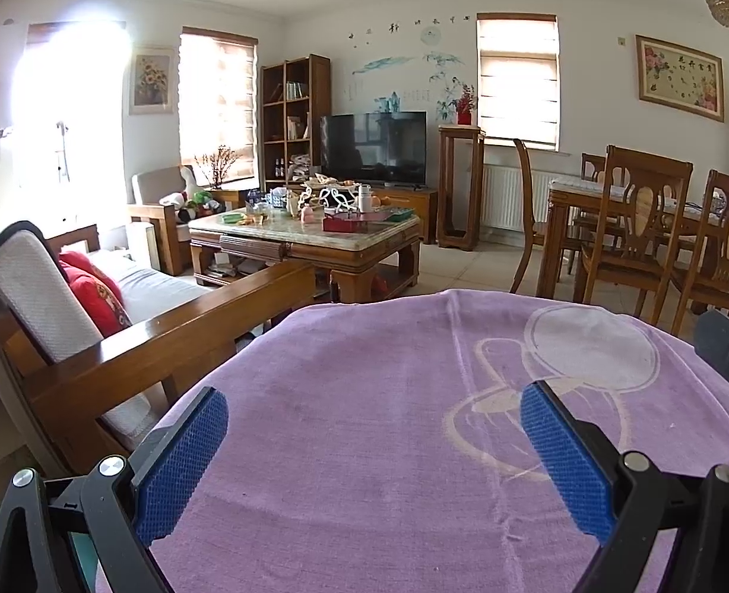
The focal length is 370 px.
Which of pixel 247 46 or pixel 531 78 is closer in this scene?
pixel 531 78

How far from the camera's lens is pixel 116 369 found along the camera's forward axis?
2.022 ft

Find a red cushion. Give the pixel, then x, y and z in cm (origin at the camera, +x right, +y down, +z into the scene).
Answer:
(94, 290), at (-71.8, -1.0, 78.4)

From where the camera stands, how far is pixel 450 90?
10.800ft

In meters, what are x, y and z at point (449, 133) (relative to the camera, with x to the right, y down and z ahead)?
(0.761, -1.467, 3.032)

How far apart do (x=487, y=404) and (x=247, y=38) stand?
4807mm

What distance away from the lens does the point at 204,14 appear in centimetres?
291.0

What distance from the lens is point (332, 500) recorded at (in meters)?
0.197

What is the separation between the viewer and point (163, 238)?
260.5 cm

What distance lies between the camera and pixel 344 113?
155.04 inches

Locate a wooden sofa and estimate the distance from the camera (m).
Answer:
(145,353), 0.677 m

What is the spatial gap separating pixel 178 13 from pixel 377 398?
435.5 cm

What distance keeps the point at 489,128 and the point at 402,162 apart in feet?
3.217

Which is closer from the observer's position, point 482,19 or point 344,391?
point 344,391

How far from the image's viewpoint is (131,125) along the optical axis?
269.3 cm

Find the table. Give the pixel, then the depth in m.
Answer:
[371, 413], 0.273 m

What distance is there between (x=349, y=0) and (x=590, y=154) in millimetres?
3228

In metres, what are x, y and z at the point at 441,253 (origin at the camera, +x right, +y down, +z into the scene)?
(0.669, -0.374, 3.140)

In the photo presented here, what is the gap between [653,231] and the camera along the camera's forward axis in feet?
4.197

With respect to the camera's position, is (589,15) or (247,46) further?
(247,46)
